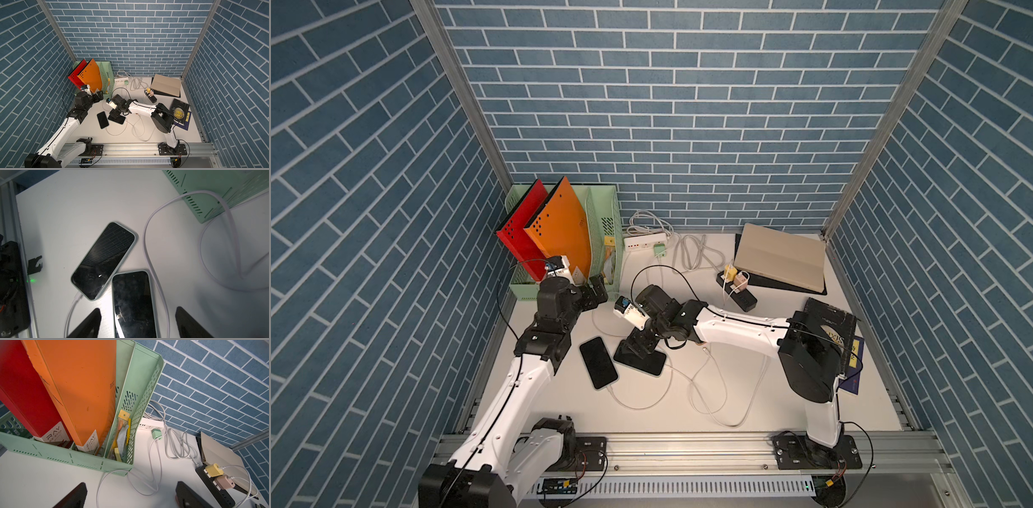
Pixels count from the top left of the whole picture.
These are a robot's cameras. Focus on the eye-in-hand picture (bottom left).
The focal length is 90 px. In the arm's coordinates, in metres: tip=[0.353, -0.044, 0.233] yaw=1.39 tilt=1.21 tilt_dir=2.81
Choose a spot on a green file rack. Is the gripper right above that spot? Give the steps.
Green file rack: pixel (58, 454)
Spot straight below the gripper: (102, 504)
Offset right in the image ~ -0.132 m
Offset up in the image ~ 0.089 m
Image right, in the arm's axes = (cos(yaw), sin(yaw)) = (cos(1.39), sin(1.39)) = (0.180, 0.984)
Image up, in the arm's axes = (-sin(yaw), cos(yaw)) = (-0.984, 0.180)
Move = offset right * image right + offset up * image up = -0.132 * (0.180, 0.984) + 0.089 * (-0.984, 0.180) = (-0.111, -0.114) m
New position = tip + move = (0.353, -0.044) + (-0.111, -0.114) = (0.242, -0.158) m
Length of the move = sqrt((-0.111)**2 + (-0.114)**2) = 0.159 m
Lined up (within 0.02 m)? 0.159 >= 0.02, so no
